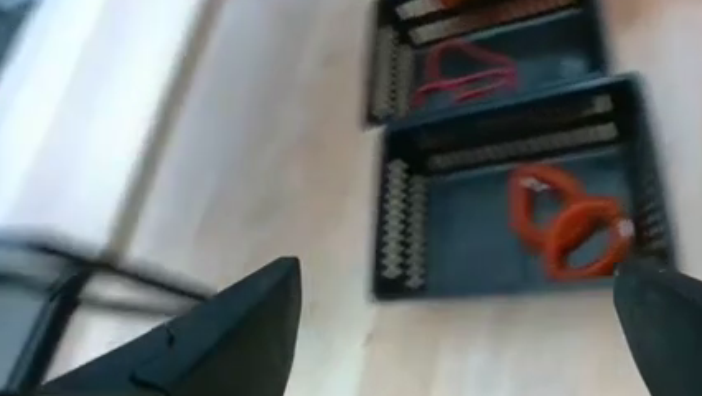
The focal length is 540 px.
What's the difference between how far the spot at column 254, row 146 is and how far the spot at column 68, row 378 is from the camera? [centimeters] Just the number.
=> 40.6
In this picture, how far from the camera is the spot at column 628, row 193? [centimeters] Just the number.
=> 29.2
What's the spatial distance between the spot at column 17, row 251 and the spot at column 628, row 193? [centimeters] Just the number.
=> 31.5
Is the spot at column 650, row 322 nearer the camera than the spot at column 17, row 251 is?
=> Yes.
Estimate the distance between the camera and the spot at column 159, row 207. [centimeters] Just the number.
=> 50.1
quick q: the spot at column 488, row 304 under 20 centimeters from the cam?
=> No.
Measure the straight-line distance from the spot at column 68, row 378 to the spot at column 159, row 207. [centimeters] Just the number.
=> 45.8
